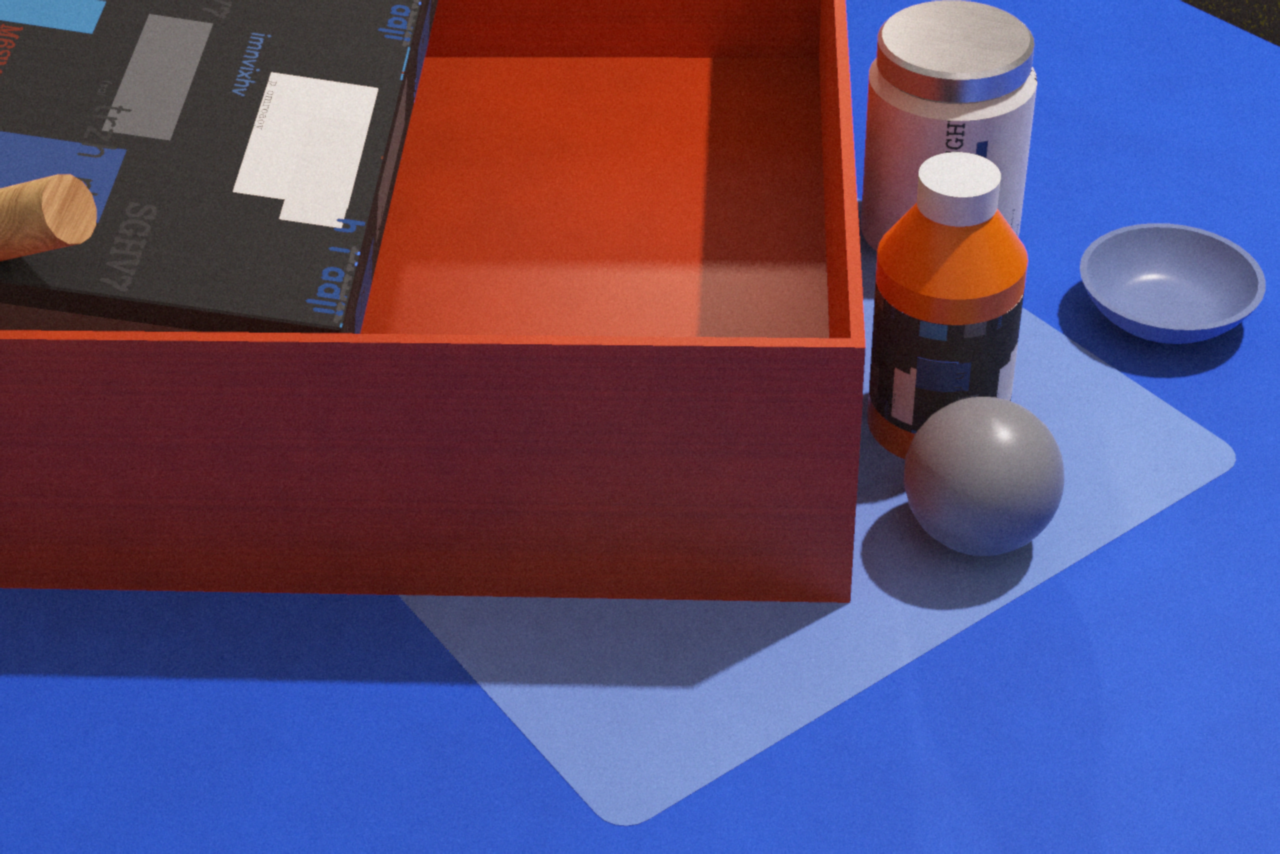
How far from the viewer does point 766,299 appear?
864 millimetres

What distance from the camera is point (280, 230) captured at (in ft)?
2.439

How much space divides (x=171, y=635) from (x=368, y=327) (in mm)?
188

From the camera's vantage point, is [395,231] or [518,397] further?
[395,231]

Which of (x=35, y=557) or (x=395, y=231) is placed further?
(x=395, y=231)

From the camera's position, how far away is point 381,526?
28.00 inches

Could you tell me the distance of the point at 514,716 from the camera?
0.686m

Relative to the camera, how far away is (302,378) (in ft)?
2.191

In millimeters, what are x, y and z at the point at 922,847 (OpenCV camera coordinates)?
(92, 137, 639)

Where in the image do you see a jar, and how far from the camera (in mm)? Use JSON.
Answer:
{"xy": [946, 104], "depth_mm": 821}

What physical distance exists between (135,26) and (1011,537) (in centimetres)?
41.7

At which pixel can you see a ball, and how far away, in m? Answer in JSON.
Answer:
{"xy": [984, 476], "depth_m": 0.702}

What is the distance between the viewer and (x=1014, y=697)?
687mm

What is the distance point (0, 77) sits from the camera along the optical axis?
30.80 inches

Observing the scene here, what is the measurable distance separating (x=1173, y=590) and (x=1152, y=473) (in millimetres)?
65

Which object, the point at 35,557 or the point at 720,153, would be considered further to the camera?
the point at 720,153

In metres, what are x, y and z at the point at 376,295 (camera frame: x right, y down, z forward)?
(-0.118, -0.059, 0.874)

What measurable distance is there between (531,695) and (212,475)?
0.138m

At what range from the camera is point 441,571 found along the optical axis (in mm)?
725
